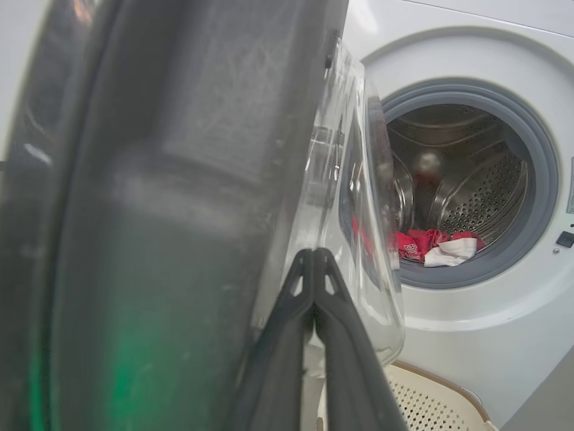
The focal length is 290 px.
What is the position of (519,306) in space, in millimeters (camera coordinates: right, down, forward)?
(372, 147, 428)

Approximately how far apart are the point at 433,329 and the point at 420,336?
0.03 metres

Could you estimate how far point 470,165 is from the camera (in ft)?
2.07

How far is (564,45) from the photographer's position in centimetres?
29.1

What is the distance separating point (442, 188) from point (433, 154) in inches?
3.58

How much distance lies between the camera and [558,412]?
23.79 inches

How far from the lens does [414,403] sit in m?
0.53

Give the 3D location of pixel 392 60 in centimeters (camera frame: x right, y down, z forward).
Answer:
(14.3, -21.0, 37.4)

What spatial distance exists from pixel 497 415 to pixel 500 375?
0.328ft

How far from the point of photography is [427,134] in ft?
2.10

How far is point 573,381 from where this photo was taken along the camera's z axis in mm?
687

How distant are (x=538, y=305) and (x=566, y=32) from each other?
1.246 feet

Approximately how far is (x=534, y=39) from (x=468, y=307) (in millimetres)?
404

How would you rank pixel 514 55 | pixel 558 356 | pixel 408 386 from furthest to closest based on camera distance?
pixel 408 386, pixel 558 356, pixel 514 55

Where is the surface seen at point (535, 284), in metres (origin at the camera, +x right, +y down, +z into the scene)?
(0.387, 0.108, 0.413)

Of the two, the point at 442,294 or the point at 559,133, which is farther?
the point at 442,294

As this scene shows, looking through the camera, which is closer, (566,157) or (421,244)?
(566,157)

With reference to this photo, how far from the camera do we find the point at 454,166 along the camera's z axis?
0.65 metres

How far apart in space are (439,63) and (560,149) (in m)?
0.20

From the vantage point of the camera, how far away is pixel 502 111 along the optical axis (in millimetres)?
352

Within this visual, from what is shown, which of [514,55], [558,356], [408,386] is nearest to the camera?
[514,55]

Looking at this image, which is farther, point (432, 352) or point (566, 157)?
point (432, 352)

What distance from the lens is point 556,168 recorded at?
352 mm
